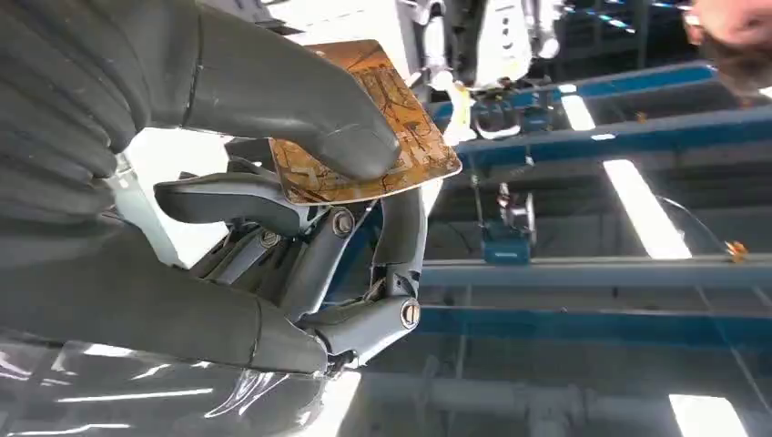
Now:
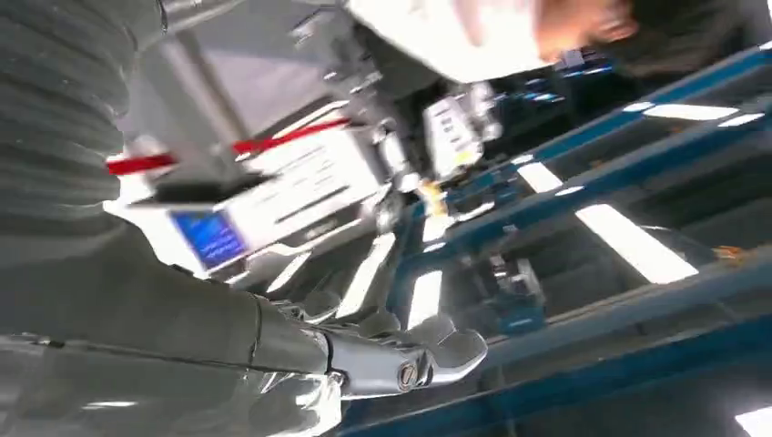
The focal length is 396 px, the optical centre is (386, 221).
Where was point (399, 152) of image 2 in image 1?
[441, 42]
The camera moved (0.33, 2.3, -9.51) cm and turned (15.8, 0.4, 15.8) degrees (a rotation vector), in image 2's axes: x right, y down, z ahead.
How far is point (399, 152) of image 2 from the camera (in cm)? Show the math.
Same point in image 1: (441, 42)
Lens distortion: small
With the camera's turn undone = (441, 42) rotated by (-15.8, -0.4, -15.8) degrees = (401, 154)
Disparity in x = 401 - 399 = 2 px, too small to triangulate
Depth ≈ 196.3 cm
